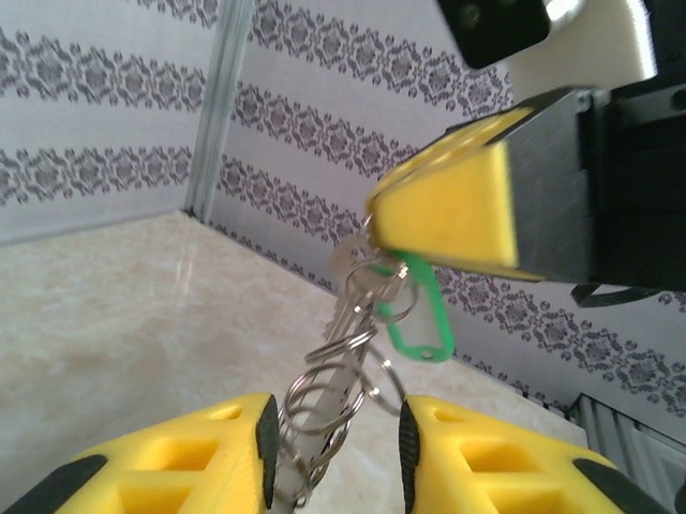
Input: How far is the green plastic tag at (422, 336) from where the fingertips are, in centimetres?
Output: Approximately 5.4 centimetres
